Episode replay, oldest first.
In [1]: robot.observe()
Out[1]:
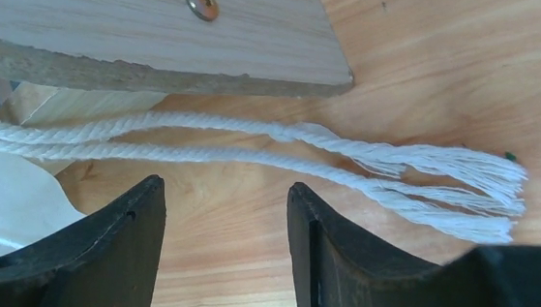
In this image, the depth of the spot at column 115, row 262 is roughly 3.5 in.
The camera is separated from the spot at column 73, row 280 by 2.7 in.
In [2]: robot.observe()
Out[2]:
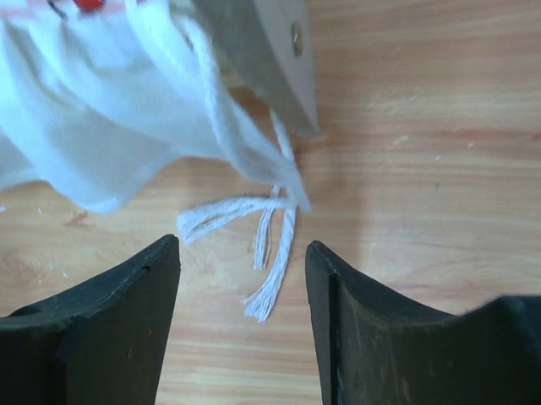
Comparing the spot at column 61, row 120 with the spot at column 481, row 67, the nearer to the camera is the spot at column 61, row 120.
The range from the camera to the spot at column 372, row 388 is 2.6 in.
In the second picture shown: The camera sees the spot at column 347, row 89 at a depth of 9.0 in.
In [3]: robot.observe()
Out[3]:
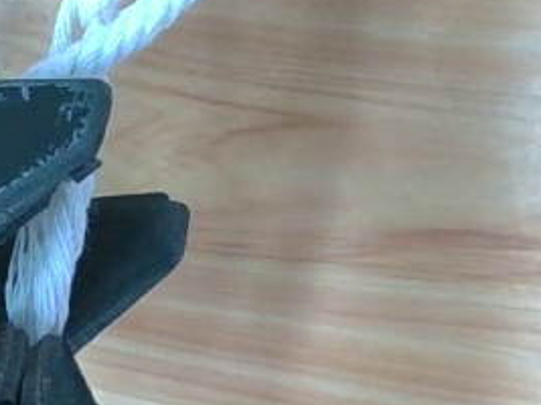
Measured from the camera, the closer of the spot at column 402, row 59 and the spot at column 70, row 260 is the spot at column 70, row 260.
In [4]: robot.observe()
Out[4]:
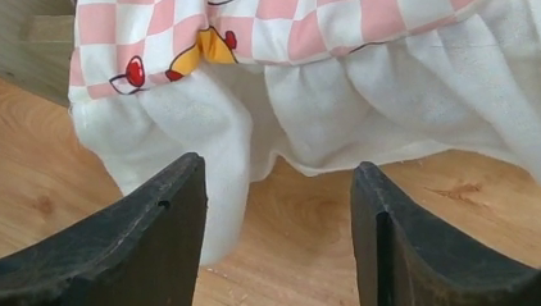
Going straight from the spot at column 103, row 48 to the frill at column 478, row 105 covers 5.8 in.
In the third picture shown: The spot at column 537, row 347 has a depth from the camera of 8.5 in.
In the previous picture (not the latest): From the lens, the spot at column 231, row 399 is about 9.3 in away.
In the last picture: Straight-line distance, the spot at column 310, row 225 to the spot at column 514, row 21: 6.8 in.
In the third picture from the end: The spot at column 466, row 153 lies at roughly 8.5 in from the camera.
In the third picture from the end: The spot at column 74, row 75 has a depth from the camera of 4.9 in.
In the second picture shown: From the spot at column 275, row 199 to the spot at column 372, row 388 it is 6.9 in.
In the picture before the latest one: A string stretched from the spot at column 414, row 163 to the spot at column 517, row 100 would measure 1.0 in.
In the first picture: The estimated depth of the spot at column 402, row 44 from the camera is 7.3 in.
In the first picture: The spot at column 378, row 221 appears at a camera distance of 7.8 in.
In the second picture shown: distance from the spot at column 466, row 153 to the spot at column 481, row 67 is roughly 2.0 in
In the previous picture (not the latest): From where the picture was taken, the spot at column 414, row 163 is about 8.2 in away.
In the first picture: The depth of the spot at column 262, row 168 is 9.1 in.
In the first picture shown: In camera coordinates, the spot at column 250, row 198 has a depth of 9.4 in.
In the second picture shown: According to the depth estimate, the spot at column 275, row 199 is 9.4 in from the camera.
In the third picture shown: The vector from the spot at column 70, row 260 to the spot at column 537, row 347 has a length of 4.7 in.
